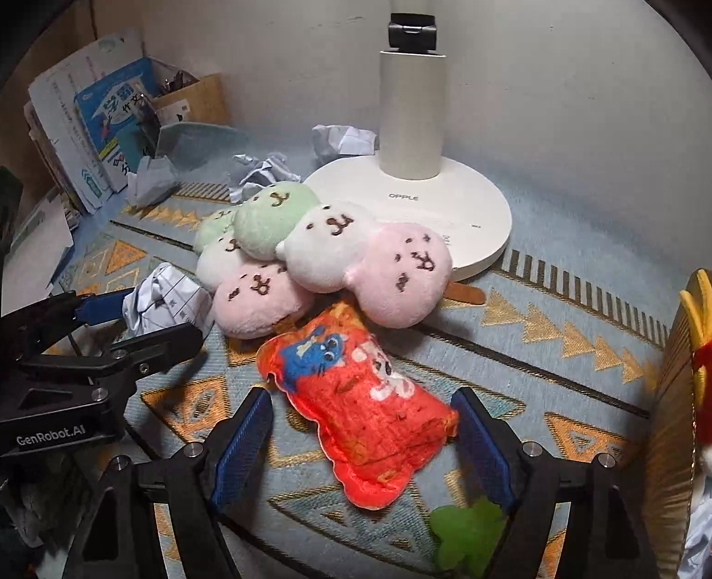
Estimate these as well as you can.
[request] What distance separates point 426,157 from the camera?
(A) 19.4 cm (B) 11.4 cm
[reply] A
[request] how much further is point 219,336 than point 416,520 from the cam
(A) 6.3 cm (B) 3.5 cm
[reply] A
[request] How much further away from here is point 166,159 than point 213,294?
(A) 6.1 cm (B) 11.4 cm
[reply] B
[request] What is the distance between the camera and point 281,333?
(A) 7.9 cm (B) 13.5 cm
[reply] B
